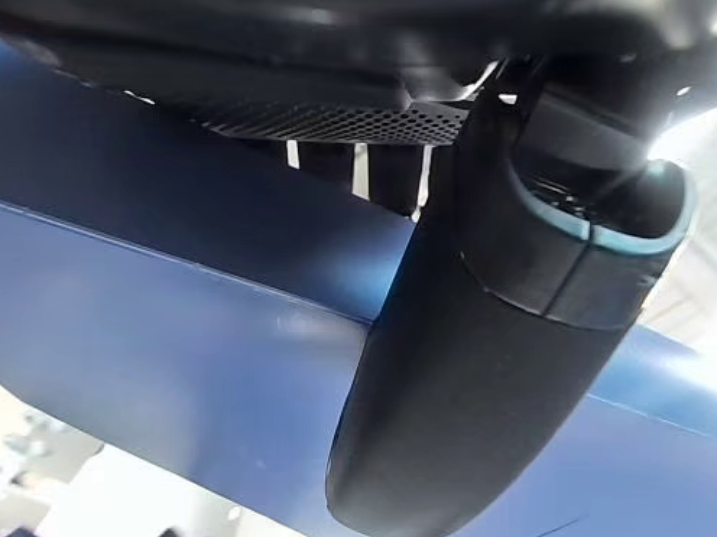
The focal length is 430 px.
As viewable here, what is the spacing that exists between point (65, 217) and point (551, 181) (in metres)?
0.085

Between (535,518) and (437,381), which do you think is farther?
(535,518)

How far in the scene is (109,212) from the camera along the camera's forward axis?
0.285ft

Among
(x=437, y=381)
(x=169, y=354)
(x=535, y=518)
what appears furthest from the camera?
(x=535, y=518)

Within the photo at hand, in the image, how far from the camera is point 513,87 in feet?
0.180

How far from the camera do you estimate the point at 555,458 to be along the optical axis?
0.118 m

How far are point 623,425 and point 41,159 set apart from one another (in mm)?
139

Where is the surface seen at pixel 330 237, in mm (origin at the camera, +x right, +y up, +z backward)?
(-6, 7, -95)

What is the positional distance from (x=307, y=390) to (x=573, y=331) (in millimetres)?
77

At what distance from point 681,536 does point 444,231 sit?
172 millimetres

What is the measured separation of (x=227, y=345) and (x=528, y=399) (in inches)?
2.80

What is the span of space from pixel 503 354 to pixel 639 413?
0.070 m

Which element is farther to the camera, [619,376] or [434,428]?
[619,376]

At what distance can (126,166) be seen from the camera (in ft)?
0.301

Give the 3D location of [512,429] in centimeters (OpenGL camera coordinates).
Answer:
(2.2, -2.3, -6.0)

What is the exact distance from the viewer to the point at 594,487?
0.126 m

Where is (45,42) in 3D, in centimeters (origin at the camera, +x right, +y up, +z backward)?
(-3.4, 2.5, -5.0)

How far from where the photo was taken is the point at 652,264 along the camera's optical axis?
0.045 metres

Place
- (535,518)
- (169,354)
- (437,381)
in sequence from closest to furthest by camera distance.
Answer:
(437,381), (169,354), (535,518)

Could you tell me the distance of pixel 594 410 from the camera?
99 millimetres

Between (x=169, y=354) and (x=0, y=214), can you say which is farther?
(x=169, y=354)

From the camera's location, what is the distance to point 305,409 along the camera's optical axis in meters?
0.120

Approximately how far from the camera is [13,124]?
0.297 feet
